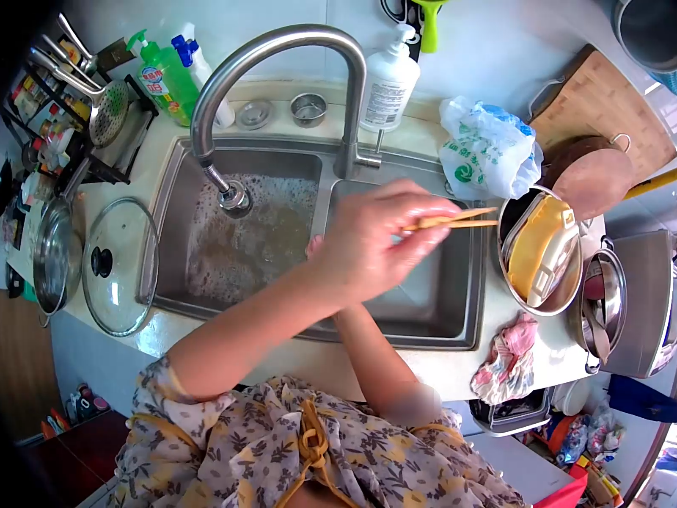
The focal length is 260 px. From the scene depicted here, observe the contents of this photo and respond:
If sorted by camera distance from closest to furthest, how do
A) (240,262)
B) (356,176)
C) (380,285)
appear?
(380,285), (356,176), (240,262)

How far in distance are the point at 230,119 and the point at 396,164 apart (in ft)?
1.205

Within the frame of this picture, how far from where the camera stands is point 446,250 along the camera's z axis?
61.3cm

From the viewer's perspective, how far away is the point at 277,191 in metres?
0.637

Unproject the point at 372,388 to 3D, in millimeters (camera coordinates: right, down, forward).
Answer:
(46, 196, 340)

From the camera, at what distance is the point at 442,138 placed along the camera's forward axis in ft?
1.570

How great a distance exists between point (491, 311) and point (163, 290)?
2.806 ft

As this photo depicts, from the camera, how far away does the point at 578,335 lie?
37.1 centimetres

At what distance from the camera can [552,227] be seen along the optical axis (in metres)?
0.334

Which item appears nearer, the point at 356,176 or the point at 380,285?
the point at 380,285

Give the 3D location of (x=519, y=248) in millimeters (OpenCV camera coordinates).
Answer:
(296, -12, 352)

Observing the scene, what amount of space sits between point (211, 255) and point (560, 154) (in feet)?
2.782

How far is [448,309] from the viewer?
1.879 ft

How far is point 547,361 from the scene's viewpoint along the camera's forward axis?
18.37 inches

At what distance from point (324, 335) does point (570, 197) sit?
0.607 metres

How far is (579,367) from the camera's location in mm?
430

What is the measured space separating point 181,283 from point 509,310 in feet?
2.613

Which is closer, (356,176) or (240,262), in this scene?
(356,176)

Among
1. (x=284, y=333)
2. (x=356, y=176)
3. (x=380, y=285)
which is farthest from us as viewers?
(x=356, y=176)

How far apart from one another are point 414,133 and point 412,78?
0.206 metres

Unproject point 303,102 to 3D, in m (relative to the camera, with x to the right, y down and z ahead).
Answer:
(-0.081, -0.316, 0.477)

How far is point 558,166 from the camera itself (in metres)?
0.370
